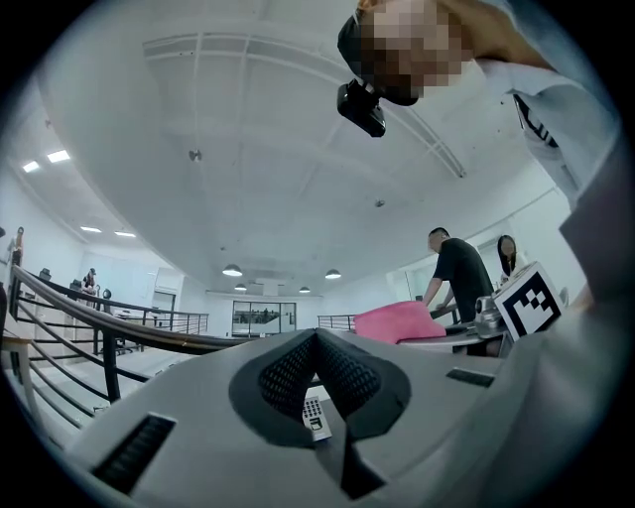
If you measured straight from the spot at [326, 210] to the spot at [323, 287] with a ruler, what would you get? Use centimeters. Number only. 452.5
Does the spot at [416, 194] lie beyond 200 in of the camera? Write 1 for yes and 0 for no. 0
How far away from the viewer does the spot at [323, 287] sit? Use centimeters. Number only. 727.8
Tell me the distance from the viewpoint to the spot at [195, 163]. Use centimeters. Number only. 205.1
